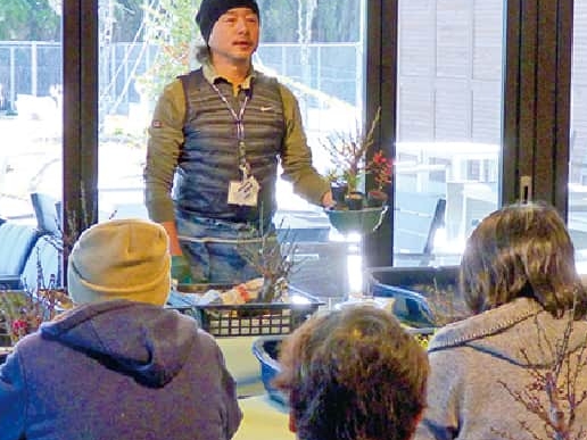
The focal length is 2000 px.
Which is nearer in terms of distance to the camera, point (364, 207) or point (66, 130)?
point (364, 207)

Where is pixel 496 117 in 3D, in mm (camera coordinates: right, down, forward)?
(875, -441, 8619)

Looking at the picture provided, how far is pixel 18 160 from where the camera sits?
7.58 m

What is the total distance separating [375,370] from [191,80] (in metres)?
3.91

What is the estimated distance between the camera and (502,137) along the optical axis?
856 centimetres

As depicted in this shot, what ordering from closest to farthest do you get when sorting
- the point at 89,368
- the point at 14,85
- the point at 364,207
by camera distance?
the point at 89,368 < the point at 364,207 < the point at 14,85

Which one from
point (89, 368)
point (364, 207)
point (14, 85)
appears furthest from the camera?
point (14, 85)

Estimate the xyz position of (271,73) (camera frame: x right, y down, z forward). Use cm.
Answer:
(-9, -59, 802)

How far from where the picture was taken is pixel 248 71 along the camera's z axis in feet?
22.2

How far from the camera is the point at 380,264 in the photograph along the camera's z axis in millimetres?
8239

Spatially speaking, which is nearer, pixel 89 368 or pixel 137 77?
pixel 89 368

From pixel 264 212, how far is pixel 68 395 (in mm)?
3135

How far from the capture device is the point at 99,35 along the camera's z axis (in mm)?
7574

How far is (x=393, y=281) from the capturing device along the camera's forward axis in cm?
667

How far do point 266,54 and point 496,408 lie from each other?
4.31 meters

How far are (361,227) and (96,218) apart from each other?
155 cm

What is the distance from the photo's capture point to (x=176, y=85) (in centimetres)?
669

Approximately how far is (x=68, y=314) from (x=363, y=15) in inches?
180

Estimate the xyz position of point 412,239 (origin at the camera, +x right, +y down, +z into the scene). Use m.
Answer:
(0.50, 0.08, 8.44)

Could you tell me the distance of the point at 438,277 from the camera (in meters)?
6.75

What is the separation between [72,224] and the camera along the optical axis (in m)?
6.37

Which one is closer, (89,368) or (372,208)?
(89,368)

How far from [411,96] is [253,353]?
334cm
